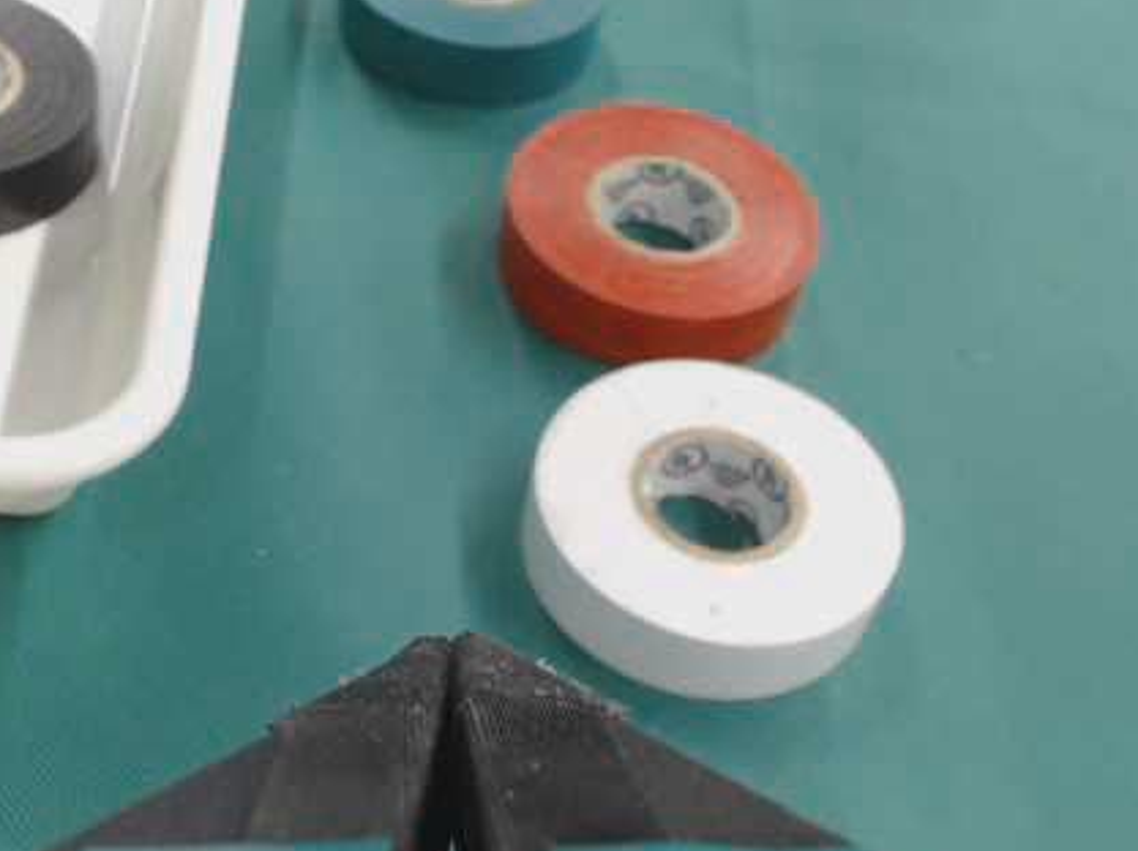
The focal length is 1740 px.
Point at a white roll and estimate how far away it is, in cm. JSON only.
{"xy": [590, 538], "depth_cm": 26.5}
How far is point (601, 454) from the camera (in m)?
0.277
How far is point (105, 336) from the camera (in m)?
0.293
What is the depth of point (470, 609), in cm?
27.8
